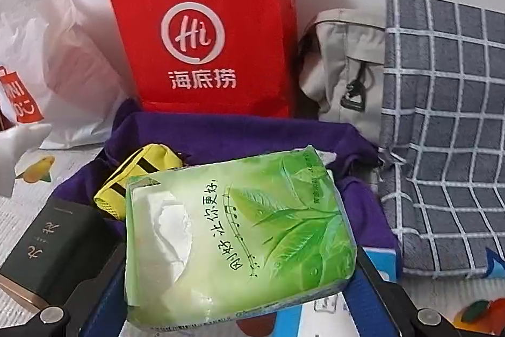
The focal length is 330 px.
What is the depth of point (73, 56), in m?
0.419
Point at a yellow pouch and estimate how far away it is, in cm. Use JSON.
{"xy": [154, 157], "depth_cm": 39.8}
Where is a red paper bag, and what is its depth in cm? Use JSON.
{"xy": [206, 16], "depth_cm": 37.5}
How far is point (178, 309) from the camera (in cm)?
9.2
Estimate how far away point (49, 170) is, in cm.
47.0
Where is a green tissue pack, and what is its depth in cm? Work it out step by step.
Location: (244, 237)
Edge pixels: (221, 162), (247, 317)
Apparent size = √((247 − 221)² + (317 − 162)²) = 157 px
True size ≈ 5.3 cm
Depth = focal length × true size / apparent size = 330 × 5.3 / 157 = 11.1 cm
